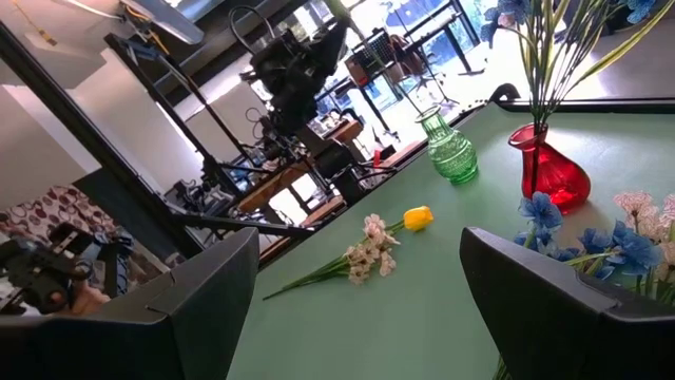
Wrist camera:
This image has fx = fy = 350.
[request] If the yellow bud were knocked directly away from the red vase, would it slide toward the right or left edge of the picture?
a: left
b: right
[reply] a: left
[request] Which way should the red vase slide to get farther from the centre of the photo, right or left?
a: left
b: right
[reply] b: right
